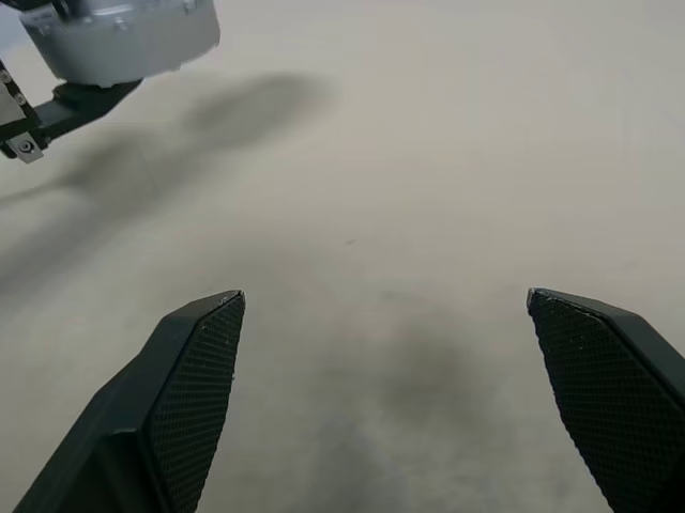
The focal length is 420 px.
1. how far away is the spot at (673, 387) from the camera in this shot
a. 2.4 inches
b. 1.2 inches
a.
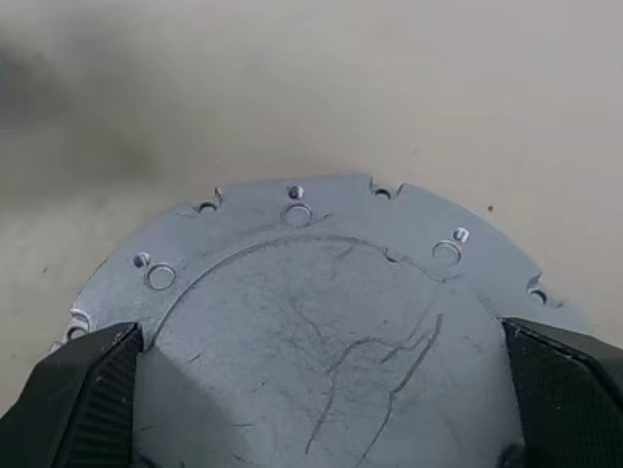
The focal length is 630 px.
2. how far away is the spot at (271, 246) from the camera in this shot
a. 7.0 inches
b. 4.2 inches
b.
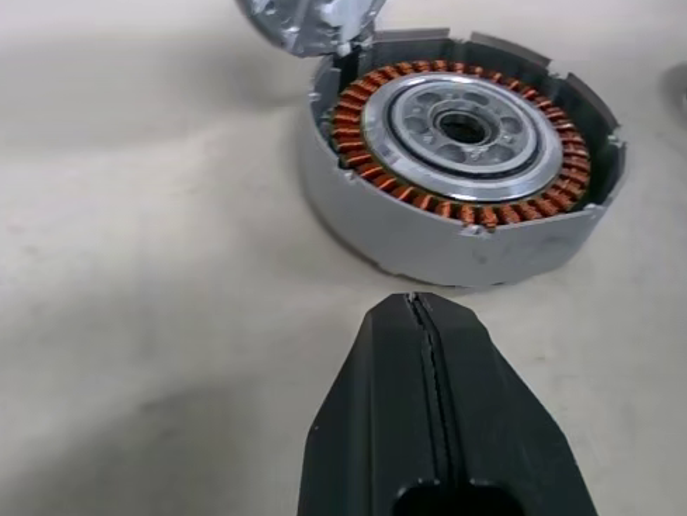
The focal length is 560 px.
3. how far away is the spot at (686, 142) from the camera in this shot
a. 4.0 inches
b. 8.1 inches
b.
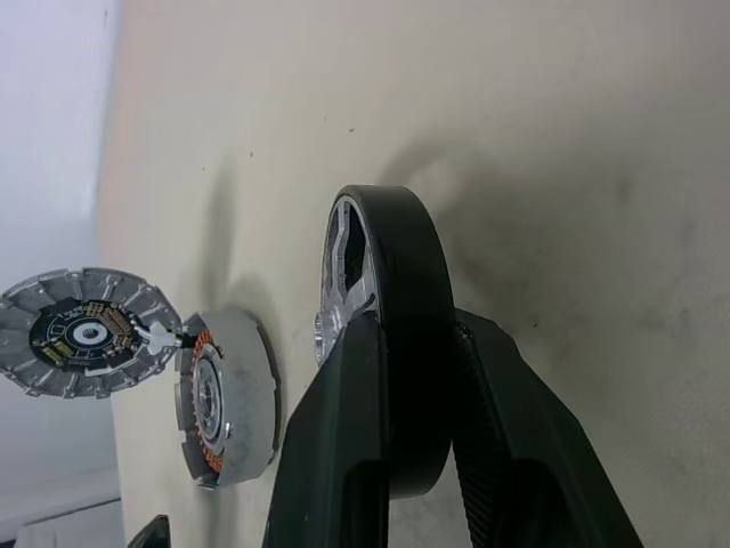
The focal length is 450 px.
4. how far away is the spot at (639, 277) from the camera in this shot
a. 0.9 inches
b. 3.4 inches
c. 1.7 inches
b.
